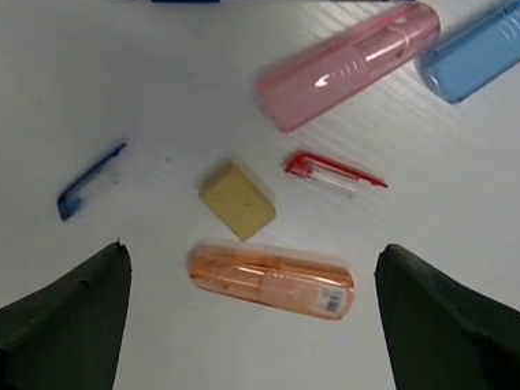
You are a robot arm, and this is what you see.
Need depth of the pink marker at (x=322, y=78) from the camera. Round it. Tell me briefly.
Maybe 24 centimeters.

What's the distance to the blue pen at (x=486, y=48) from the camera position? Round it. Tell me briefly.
Approximately 23 centimeters.

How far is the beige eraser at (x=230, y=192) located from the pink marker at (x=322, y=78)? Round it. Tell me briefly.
Best guess: 7 centimeters.

